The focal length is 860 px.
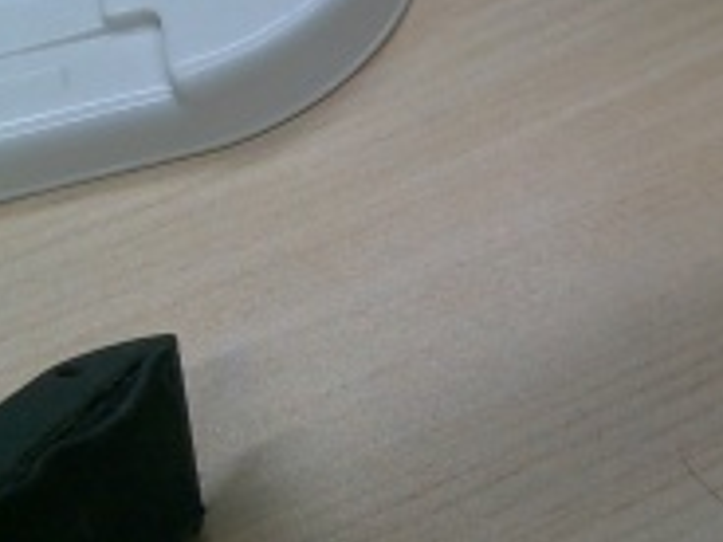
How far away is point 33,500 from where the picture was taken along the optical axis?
0.226 feet

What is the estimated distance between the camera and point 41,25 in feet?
0.449

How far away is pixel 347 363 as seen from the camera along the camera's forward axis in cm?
11.3

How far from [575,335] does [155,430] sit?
0.174ft

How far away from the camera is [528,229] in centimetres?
11.7

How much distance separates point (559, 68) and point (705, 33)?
0.024 m

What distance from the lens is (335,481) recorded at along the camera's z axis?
10.5cm

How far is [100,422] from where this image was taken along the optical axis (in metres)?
0.077

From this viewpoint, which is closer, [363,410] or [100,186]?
[363,410]

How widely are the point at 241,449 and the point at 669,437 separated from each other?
0.053 m

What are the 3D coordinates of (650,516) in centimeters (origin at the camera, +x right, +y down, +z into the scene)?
(3.4, 2.9, 9.5)

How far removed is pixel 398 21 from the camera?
0.460ft

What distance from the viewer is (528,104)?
0.420 feet

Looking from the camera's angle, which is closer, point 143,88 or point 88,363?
point 88,363

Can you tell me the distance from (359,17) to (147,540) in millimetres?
83

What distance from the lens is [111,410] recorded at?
3.12 inches

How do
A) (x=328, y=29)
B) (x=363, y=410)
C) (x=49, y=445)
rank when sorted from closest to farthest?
(x=49, y=445) → (x=363, y=410) → (x=328, y=29)

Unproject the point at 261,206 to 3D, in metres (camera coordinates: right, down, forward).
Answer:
(-0.013, -0.009, 0.127)

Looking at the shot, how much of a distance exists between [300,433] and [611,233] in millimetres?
49

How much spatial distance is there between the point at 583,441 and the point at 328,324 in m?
0.037

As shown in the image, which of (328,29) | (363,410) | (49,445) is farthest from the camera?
(328,29)

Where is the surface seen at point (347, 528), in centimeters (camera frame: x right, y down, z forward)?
(-0.1, 3.1, 10.2)

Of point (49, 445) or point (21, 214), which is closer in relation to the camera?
point (49, 445)
